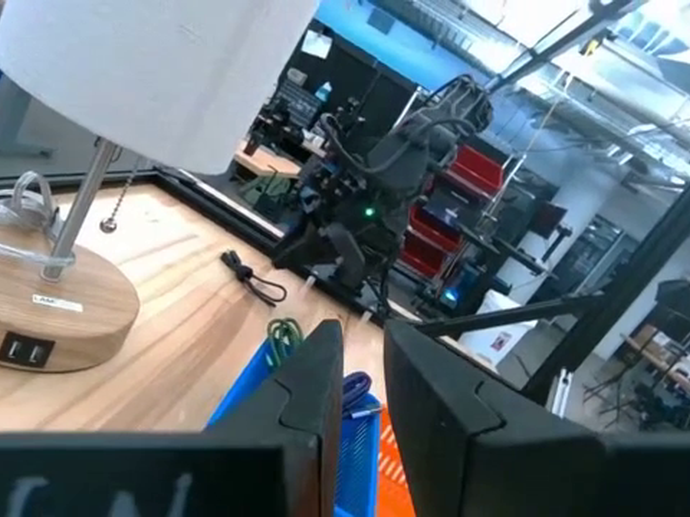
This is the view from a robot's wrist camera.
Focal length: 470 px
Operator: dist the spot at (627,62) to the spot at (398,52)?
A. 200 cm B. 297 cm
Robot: A
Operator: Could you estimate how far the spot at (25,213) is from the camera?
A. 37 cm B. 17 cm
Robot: A
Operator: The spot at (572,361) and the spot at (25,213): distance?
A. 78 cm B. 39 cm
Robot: A
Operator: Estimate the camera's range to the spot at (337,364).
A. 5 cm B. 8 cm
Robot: B
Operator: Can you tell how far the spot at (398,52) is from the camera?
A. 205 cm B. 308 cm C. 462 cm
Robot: C
